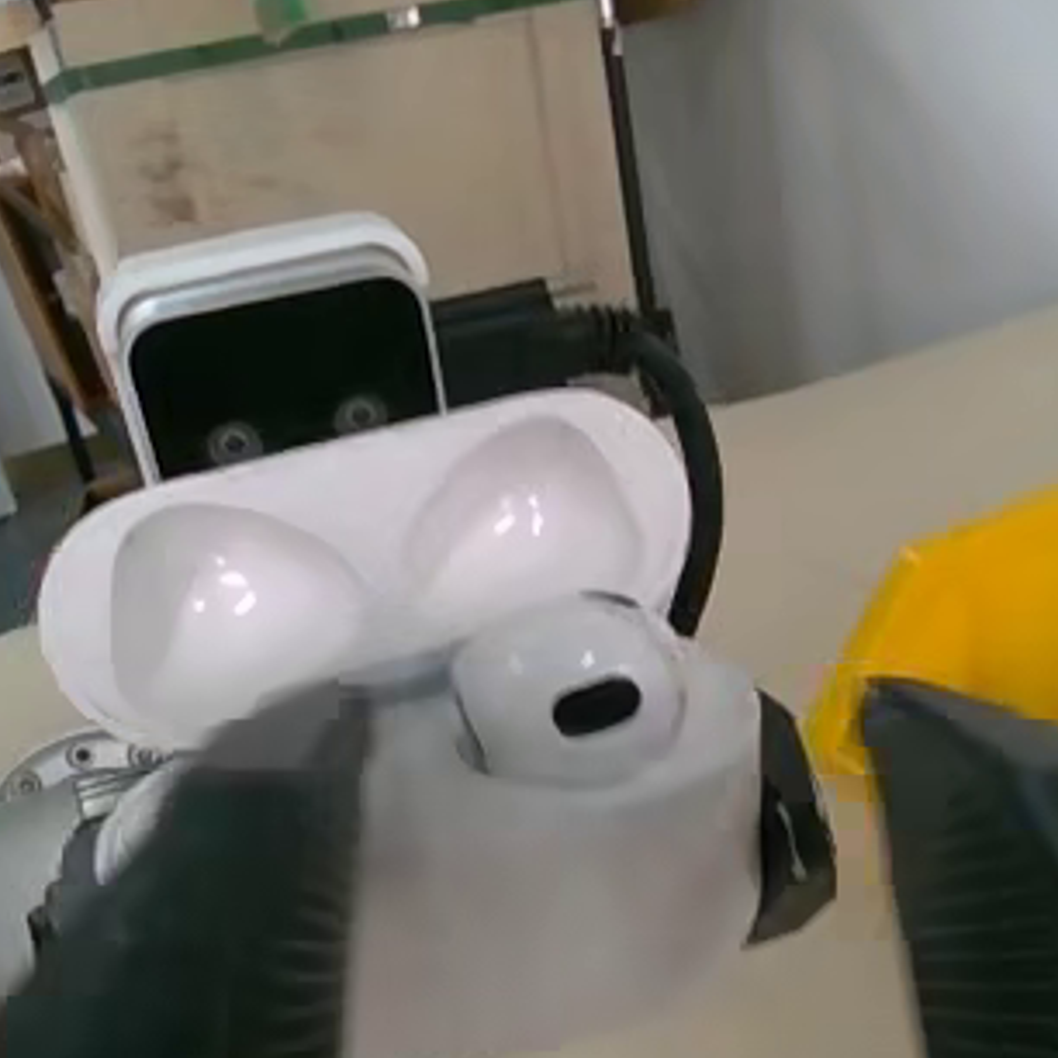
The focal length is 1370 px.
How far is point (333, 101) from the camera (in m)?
0.972
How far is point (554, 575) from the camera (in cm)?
12.9
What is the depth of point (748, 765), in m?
0.108
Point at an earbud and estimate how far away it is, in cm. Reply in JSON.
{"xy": [572, 689], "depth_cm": 10.5}
